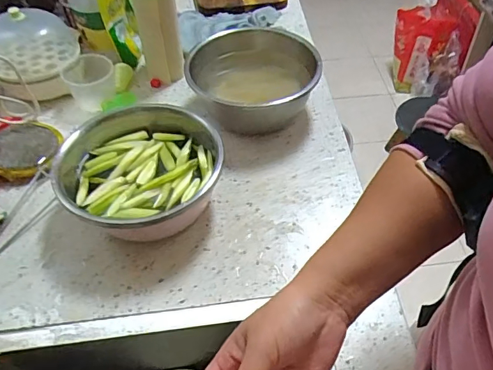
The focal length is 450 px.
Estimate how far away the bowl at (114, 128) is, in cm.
60.9
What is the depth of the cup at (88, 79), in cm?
75.7
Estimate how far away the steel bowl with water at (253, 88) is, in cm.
73.9
